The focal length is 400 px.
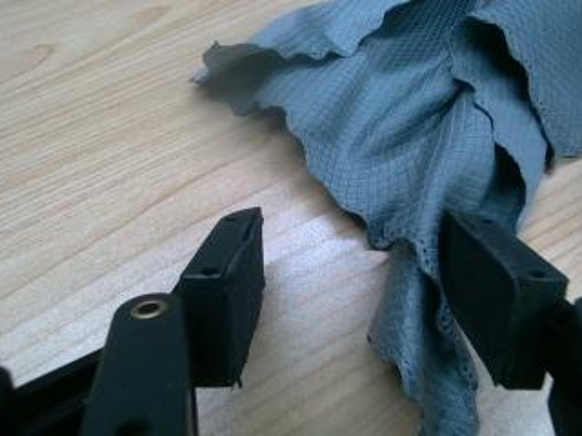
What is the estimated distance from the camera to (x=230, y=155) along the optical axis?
0.13 metres

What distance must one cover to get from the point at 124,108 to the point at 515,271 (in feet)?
0.46

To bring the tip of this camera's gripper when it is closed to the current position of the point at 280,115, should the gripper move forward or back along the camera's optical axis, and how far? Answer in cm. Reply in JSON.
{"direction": "forward", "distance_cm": 3.1}

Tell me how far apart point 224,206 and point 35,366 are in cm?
6.3

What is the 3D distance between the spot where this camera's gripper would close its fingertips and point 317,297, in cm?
1.9

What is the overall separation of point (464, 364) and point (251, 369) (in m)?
0.05

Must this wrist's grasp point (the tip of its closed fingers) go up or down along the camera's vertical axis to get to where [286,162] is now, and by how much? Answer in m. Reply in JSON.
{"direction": "up", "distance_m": 0.025}

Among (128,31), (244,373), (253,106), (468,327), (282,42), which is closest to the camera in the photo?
(468,327)

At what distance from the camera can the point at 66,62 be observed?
0.16m

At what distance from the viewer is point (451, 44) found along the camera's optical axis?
0.388 ft

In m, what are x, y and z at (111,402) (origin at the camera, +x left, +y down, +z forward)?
(0.022, 0.022, 0.049)

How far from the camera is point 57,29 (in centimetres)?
17.4

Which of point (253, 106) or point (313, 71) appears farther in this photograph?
point (253, 106)

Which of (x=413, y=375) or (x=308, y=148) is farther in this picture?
(x=308, y=148)

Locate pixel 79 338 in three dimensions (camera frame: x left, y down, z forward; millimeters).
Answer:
(54, 31, 104)

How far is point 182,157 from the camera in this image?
0.13m

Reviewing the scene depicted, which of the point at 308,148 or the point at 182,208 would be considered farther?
the point at 182,208

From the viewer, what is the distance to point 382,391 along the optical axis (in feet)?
0.31

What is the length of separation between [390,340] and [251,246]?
1.40 inches

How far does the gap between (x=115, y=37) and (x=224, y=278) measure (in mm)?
148

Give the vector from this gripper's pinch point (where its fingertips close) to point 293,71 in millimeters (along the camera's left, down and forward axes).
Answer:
(16, -51, 8)

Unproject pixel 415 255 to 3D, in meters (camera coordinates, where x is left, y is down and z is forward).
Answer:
(-0.028, 0.008, 0.087)

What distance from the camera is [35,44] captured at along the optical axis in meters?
0.17

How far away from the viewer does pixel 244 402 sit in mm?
94

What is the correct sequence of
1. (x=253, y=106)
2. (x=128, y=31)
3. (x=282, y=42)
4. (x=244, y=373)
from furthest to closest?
(x=128, y=31), (x=253, y=106), (x=282, y=42), (x=244, y=373)

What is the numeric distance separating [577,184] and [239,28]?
144mm

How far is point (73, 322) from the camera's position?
4.19 inches
